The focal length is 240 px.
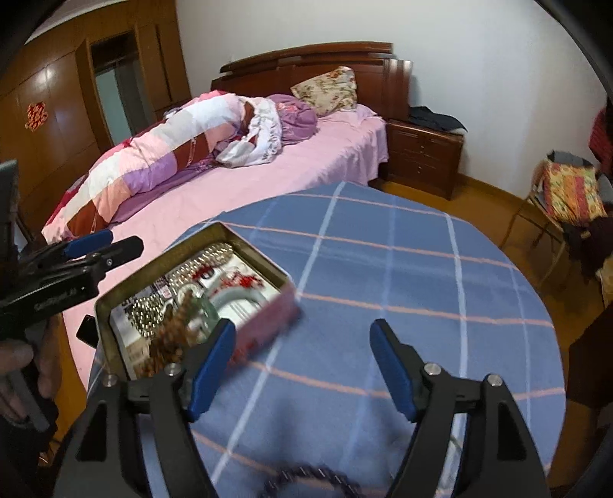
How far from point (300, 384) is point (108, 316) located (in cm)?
24.4

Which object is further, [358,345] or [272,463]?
[358,345]

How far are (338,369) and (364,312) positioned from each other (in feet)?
0.213

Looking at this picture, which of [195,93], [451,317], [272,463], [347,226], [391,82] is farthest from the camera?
[195,93]

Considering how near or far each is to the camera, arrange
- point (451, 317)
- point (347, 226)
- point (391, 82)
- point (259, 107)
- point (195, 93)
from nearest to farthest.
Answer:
point (451, 317) < point (347, 226) < point (259, 107) < point (391, 82) < point (195, 93)

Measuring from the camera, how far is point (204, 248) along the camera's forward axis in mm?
294

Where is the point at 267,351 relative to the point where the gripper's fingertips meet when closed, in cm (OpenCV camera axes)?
(-3.1, 4.9, 8.1)

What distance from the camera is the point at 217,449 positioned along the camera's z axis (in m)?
0.144

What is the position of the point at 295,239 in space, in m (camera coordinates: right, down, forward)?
(-0.005, -0.029, 0.307)

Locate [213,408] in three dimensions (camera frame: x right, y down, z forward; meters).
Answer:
(-0.077, 0.132, 0.172)

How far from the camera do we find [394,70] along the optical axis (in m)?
1.095

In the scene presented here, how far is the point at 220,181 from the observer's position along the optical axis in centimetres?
81.4

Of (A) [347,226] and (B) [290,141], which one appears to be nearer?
(A) [347,226]

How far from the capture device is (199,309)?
0.205 meters

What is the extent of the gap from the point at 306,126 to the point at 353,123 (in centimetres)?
38.1

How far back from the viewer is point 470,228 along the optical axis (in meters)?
0.284

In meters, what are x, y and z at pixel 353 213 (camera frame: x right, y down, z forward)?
(0.078, -0.071, 0.330)

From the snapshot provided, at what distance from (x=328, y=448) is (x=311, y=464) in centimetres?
2.0

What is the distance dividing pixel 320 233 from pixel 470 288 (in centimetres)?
20.5

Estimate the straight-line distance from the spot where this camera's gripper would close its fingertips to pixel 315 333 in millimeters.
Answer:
97

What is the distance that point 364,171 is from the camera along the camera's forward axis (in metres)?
1.125

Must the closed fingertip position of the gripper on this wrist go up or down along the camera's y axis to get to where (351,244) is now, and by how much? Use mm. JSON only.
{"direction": "up", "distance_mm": 58}

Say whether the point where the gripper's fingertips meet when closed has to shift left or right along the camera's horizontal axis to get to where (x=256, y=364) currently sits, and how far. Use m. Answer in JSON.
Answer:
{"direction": "left", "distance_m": 0.041}

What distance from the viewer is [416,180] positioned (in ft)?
4.677

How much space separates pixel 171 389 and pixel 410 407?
0.262 ft

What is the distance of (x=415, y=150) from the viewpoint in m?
1.288

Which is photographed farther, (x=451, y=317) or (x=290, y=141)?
(x=290, y=141)
